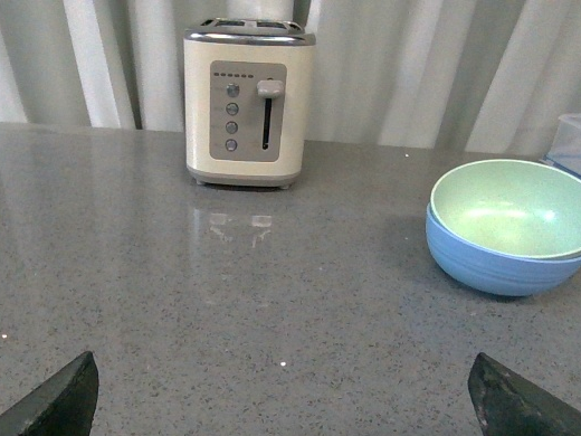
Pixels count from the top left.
Question: What's the distance between the gripper's fingertips and the green bowl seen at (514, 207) (m)?
Answer: That's about 0.437 m.

